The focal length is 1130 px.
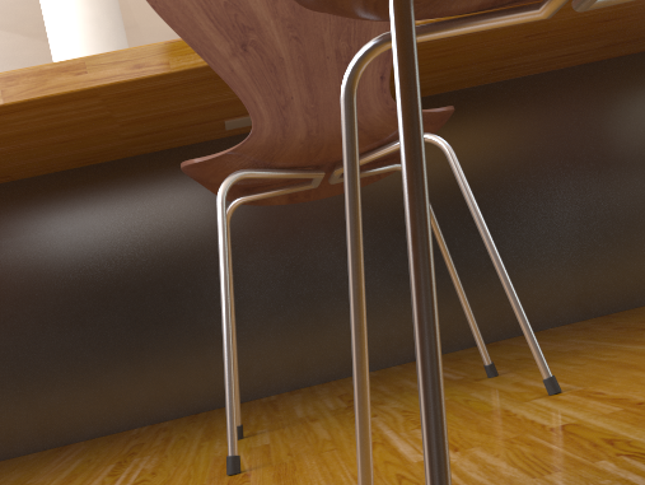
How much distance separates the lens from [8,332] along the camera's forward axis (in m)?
2.37

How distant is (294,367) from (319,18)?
3.69ft

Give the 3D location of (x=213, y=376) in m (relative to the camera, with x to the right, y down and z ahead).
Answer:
(-0.23, 0.28, 2.39)

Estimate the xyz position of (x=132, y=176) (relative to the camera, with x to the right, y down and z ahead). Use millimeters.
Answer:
(-396, -139, 2409)

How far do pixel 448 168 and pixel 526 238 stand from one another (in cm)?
23

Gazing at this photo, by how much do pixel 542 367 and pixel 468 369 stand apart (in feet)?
1.86

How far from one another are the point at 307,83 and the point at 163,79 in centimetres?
37

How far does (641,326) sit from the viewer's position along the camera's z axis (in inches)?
79.2

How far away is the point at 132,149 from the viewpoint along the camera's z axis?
232 centimetres

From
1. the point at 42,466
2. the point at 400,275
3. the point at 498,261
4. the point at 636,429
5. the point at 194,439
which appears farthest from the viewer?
the point at 400,275

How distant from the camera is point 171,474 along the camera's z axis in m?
1.52

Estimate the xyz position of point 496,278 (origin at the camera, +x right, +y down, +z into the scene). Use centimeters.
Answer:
(38, 8, 245)

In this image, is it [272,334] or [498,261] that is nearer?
[498,261]

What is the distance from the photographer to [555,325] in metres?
2.45

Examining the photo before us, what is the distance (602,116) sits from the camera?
2481mm

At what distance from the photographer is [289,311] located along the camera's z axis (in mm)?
2413

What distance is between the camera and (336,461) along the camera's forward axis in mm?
1284

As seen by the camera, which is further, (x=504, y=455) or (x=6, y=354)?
(x=6, y=354)

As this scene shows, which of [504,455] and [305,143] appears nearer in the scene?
[504,455]

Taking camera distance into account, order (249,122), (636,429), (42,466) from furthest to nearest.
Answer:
(249,122) → (42,466) → (636,429)

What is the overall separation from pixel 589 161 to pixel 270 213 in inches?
28.2

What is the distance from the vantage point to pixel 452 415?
4.70ft

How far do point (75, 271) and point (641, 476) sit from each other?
5.66ft
